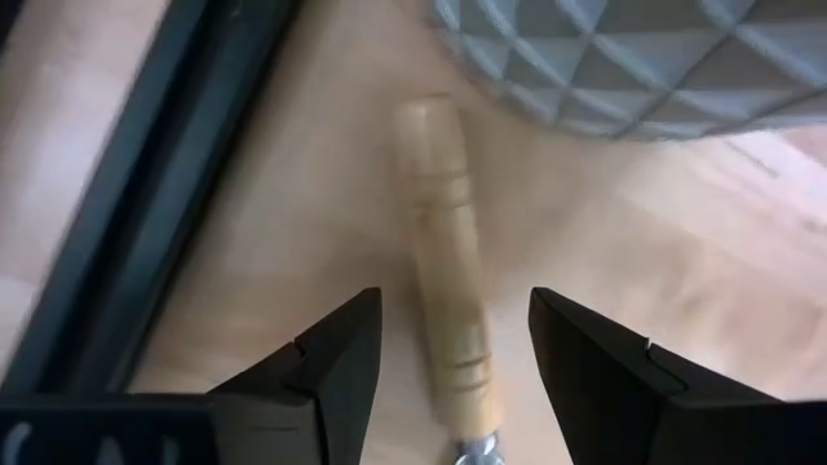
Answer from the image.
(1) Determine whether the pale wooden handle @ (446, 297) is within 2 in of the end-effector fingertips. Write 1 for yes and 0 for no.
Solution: 1
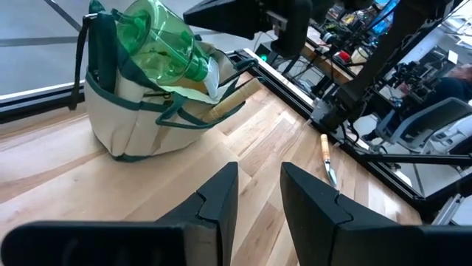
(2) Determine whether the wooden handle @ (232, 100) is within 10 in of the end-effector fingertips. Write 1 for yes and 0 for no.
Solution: 1
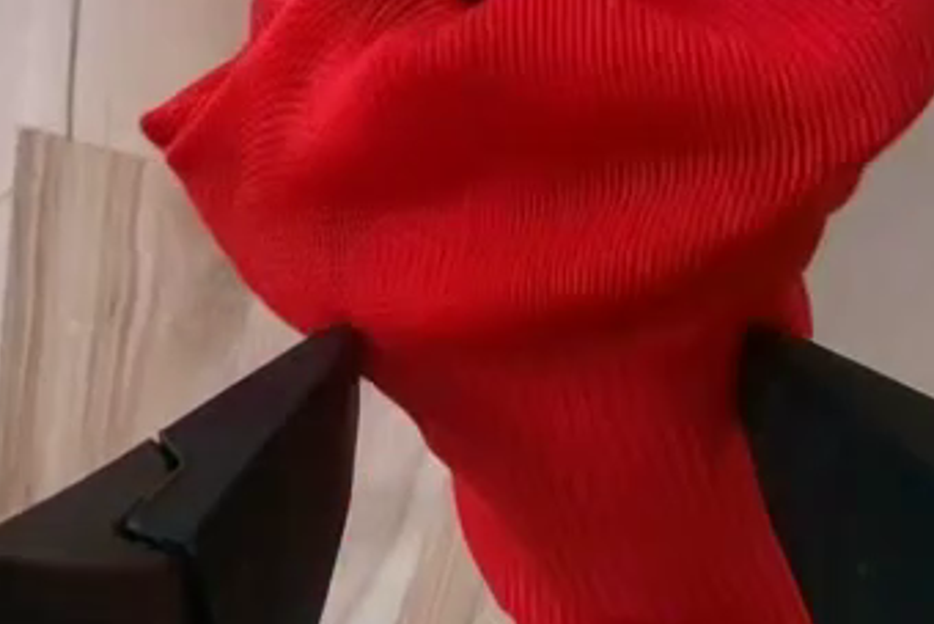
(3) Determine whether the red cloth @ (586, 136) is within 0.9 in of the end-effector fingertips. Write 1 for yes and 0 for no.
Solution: 0
